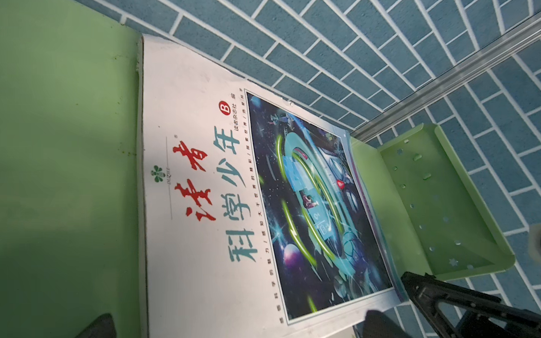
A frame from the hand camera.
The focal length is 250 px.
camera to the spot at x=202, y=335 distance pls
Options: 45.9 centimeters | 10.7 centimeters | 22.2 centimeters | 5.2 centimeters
10.7 centimeters
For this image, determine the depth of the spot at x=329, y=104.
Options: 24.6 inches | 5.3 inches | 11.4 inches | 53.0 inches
24.6 inches
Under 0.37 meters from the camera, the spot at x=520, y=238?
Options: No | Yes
No
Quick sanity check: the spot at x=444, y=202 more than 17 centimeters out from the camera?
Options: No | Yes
Yes
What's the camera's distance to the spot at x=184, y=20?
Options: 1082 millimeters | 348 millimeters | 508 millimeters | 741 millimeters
348 millimeters
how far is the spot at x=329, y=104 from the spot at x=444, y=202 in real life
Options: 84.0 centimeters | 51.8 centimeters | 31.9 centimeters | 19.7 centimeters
31.9 centimeters
